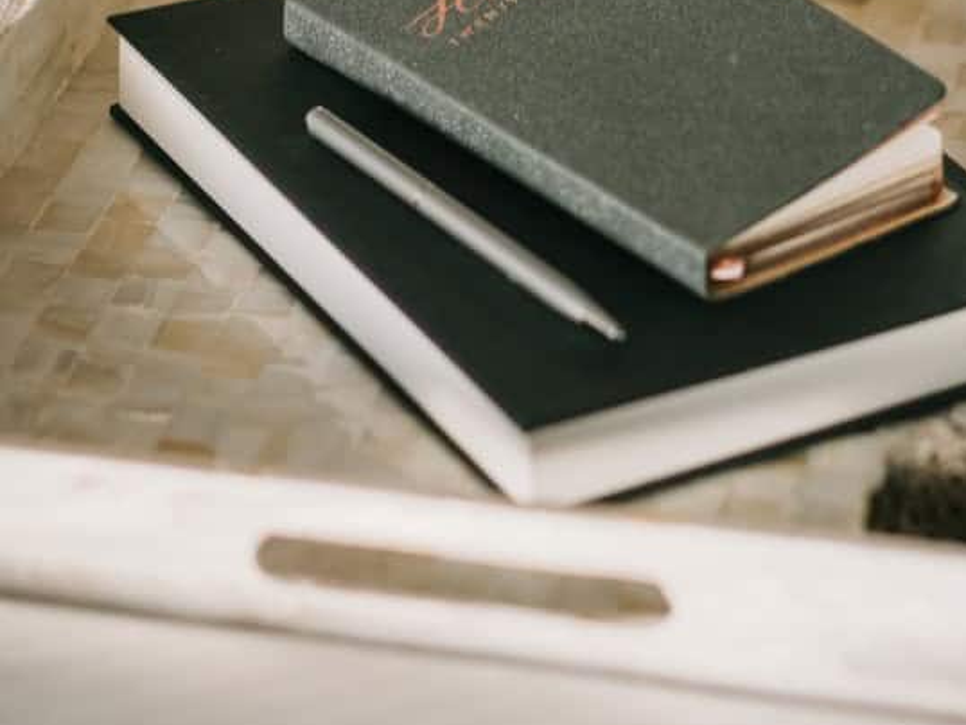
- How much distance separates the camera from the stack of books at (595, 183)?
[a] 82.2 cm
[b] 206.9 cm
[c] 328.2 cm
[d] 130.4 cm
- [a] 82.2 cm
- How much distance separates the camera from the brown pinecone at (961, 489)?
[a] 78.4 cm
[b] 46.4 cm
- [a] 78.4 cm
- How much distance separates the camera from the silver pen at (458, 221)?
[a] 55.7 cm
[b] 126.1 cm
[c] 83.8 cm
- [c] 83.8 cm
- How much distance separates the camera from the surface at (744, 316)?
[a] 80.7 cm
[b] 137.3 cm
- [a] 80.7 cm
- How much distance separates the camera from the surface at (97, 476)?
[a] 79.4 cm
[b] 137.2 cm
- [a] 79.4 cm
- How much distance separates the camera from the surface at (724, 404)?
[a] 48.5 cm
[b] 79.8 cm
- [b] 79.8 cm
